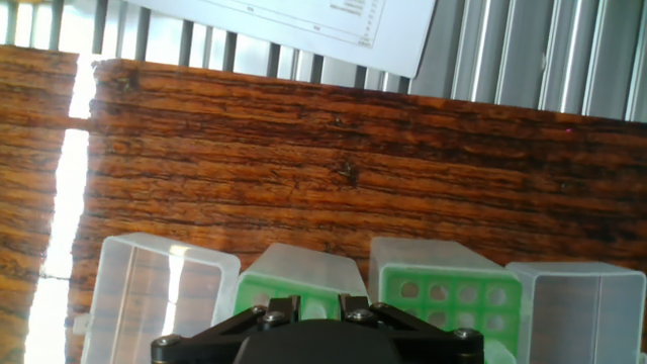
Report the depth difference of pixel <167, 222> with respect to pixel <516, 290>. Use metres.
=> The distance from the camera to pixel <167, 222> exceeds that to pixel <516, 290> by 0.14 m.
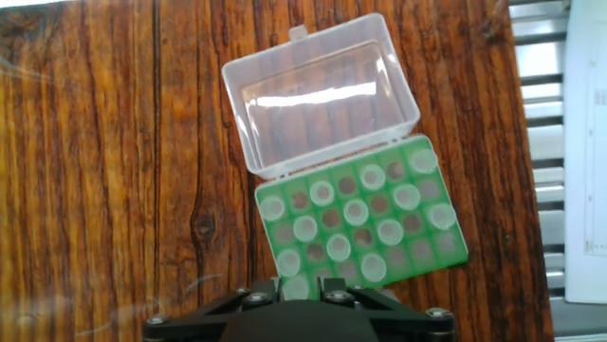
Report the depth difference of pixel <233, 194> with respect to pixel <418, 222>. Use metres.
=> The distance from the camera to pixel <233, 194> exceeds that to pixel <418, 222> by 0.15 m.
